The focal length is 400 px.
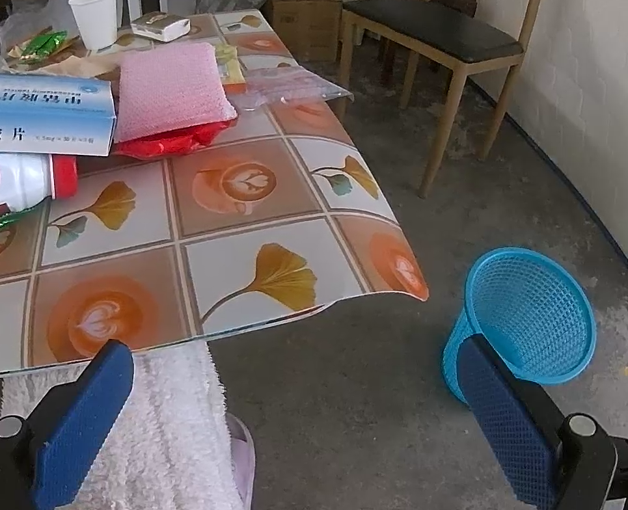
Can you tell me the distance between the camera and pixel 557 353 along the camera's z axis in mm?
599

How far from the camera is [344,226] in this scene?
0.265m

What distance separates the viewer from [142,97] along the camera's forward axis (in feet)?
0.852

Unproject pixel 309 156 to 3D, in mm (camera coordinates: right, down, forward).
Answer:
(-3, -79, 314)

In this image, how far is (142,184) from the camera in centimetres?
27.6

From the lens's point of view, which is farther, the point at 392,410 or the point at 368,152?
the point at 368,152

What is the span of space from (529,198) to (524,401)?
119.0 centimetres

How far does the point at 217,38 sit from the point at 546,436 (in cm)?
58.0

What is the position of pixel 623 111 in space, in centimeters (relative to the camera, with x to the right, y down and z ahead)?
(91.6, -39.9, 85.6)

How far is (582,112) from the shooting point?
1.009 metres

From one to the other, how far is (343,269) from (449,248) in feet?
2.465

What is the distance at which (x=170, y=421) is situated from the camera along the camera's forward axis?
0.679 ft

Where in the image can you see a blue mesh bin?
(523, 316)

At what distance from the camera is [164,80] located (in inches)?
10.64

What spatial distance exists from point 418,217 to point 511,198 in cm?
34.0

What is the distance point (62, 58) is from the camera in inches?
17.71

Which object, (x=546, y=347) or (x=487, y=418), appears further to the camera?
(x=546, y=347)

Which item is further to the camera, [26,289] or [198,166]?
[198,166]
